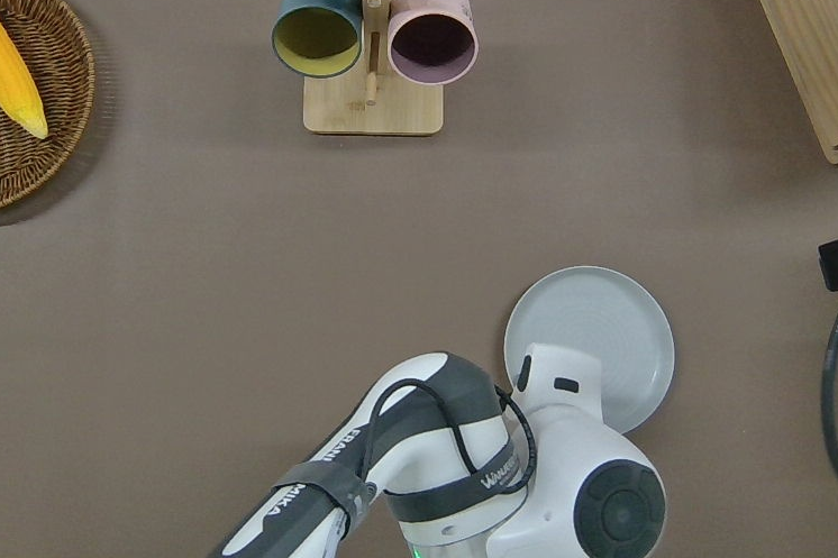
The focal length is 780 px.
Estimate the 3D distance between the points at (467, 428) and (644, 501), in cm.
12.2
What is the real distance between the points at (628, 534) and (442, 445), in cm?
13.2
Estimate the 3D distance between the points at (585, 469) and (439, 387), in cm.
10.8
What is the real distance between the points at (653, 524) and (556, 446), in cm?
7.9
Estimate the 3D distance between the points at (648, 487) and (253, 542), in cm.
25.6
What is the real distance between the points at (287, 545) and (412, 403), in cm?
12.6
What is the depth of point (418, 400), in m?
0.52
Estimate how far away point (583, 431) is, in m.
0.56
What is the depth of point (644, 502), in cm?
50.8
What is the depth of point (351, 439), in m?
0.50
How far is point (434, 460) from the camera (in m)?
0.52
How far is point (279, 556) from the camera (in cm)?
42.6
